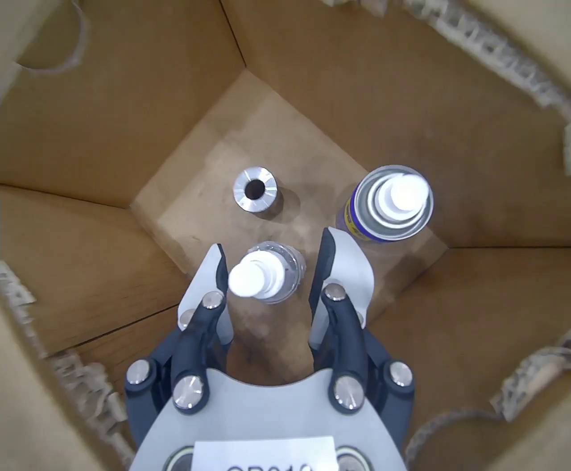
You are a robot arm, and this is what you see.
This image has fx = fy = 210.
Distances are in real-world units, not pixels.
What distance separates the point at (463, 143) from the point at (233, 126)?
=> ~213mm
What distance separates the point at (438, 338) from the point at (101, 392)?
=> ~193mm
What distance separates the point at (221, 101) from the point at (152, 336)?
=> ~241mm
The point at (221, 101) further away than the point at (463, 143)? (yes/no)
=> yes
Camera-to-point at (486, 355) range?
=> ~94mm
